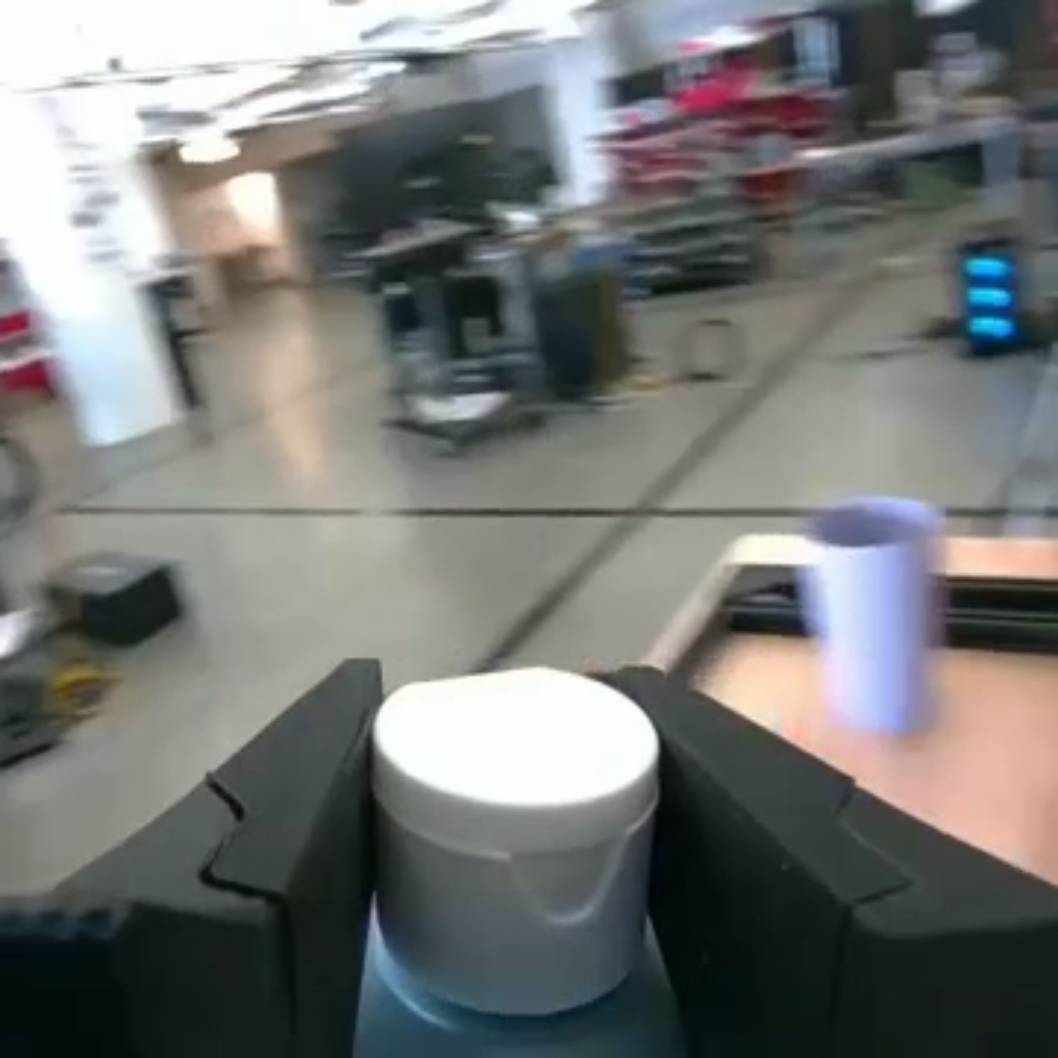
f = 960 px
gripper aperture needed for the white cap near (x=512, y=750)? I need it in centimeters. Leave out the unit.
2.5
